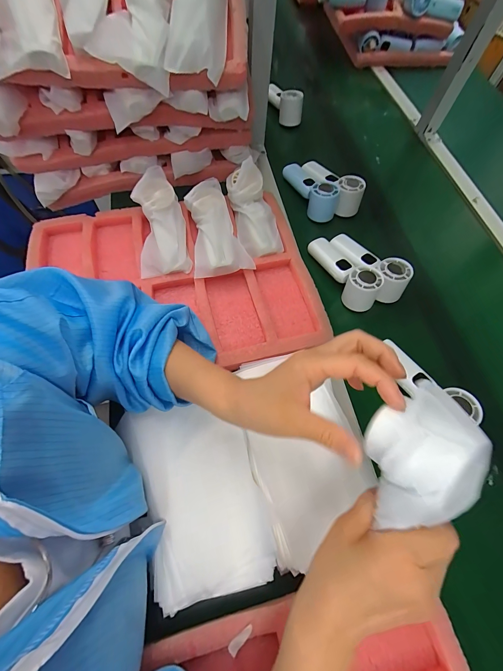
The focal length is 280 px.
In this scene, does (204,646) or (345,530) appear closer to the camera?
(345,530)

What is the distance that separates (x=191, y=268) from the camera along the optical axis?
0.45 m

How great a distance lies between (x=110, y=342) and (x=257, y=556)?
0.924ft

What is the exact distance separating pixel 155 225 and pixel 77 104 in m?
0.21

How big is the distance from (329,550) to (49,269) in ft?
1.24

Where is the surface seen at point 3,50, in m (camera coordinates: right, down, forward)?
(-0.327, -0.375, 0.372)

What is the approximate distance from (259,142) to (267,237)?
1.013 ft

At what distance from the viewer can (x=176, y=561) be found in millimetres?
303

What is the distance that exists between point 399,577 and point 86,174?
0.72 metres

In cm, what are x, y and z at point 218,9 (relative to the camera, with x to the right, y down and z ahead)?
(-4.2, -41.4, 35.8)

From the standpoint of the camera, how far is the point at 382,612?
0.20m

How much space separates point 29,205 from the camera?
2.506ft

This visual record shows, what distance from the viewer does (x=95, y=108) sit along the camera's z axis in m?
0.44

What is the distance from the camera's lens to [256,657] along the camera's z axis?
11.10 inches

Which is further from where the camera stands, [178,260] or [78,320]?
[178,260]

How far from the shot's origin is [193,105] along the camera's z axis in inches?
17.63

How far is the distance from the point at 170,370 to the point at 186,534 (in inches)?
7.35

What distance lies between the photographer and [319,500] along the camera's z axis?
1.033 feet

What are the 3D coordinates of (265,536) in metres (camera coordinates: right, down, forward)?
(0.016, 0.225, 0.315)

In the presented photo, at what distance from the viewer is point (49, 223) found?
19.27 inches

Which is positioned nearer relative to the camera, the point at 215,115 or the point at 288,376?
the point at 288,376

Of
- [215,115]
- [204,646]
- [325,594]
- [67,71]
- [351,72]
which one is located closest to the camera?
[325,594]

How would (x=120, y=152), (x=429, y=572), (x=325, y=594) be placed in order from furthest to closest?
(x=120, y=152), (x=325, y=594), (x=429, y=572)
